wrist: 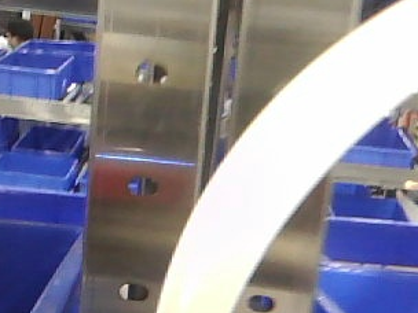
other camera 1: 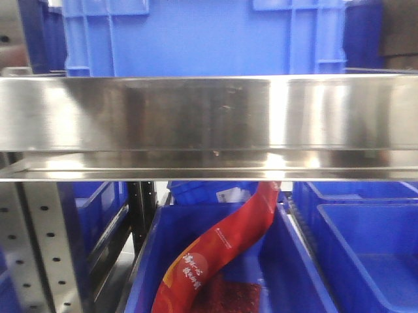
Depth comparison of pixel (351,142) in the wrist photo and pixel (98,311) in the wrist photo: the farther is pixel (98,311) in the wrist photo.
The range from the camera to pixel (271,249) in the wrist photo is 303mm.
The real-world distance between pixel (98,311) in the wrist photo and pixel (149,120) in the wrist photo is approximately 79mm.
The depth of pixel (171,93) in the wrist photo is 274mm.
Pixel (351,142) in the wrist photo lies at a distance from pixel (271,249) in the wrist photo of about 214mm.
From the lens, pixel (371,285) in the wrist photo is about 668mm away.
